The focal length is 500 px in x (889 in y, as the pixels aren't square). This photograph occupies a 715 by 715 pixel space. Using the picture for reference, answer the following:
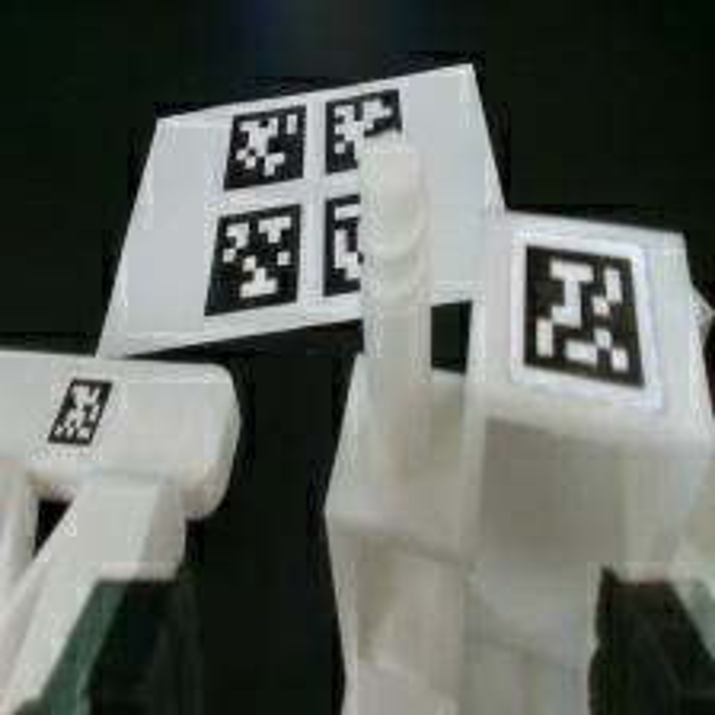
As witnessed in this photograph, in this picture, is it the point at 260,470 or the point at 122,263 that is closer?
the point at 260,470

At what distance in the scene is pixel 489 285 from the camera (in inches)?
4.03

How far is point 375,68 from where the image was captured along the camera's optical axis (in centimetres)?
34.7

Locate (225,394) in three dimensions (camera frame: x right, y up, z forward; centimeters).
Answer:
(-5.5, -1.0, 20.2)

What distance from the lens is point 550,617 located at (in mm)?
157

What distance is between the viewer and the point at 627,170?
0.900 feet

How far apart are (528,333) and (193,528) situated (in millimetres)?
153

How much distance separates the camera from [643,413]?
88 millimetres

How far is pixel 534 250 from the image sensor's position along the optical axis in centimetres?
10.6

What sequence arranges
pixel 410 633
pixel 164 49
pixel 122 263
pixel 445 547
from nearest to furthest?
pixel 445 547 < pixel 410 633 < pixel 122 263 < pixel 164 49

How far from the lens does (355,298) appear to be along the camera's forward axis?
252mm

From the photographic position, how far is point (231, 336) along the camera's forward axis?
24.9 cm

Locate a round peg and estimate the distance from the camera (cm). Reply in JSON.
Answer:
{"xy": [397, 244], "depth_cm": 9.8}

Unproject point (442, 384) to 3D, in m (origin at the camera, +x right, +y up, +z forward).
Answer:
(0.021, -0.005, 0.134)

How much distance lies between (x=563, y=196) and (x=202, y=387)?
193 millimetres

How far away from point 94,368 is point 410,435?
16.1 centimetres

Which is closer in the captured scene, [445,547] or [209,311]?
[445,547]

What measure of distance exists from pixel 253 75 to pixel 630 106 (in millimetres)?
245
